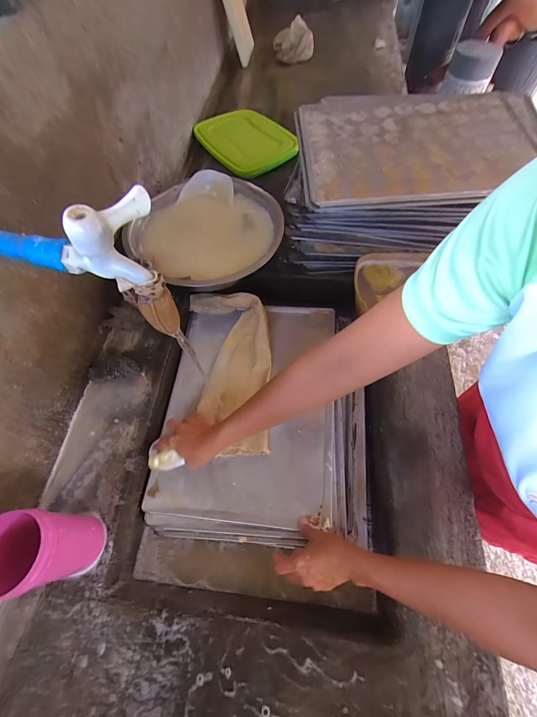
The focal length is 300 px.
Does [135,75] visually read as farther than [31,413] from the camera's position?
Yes

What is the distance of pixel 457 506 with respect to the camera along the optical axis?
17.90 inches

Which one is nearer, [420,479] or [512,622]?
[512,622]

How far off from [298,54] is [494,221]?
4.535 feet

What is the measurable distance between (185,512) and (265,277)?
504mm

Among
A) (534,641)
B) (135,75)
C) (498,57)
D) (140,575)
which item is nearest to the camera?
(534,641)

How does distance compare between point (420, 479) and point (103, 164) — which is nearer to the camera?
point (420, 479)

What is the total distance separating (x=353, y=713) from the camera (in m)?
0.361

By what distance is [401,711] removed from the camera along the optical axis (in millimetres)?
358

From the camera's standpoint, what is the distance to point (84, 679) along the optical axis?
1.272 ft

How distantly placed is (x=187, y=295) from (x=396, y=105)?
24.37 inches

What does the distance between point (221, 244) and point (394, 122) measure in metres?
0.453

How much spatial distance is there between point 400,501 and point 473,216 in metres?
0.423

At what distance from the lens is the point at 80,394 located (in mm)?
560

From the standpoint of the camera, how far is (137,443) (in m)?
0.529

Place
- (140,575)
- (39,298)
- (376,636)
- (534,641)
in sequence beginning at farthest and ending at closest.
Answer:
(140,575), (39,298), (376,636), (534,641)

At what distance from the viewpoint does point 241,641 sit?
395 millimetres

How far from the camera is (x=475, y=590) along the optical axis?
31.5 centimetres

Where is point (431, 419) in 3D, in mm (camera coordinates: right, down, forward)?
(288, 108, 516)

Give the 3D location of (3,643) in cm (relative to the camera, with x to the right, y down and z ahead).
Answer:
(-36.5, 39.3, 41.2)

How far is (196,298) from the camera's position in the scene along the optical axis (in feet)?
2.223

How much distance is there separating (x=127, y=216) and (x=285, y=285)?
0.489 m

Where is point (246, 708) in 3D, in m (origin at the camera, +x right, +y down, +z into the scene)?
(-0.027, 0.434, 0.364)
